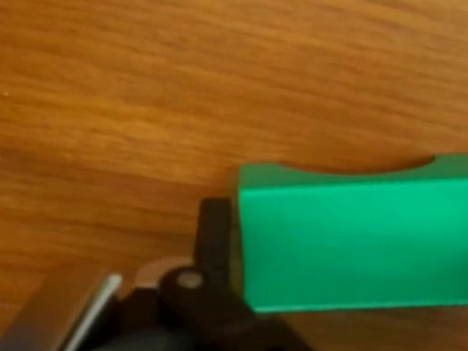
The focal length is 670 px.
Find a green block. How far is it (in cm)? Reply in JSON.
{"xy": [377, 249], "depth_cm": 15.1}
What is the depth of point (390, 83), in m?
0.171
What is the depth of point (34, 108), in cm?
17.3
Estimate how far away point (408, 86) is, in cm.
17.1
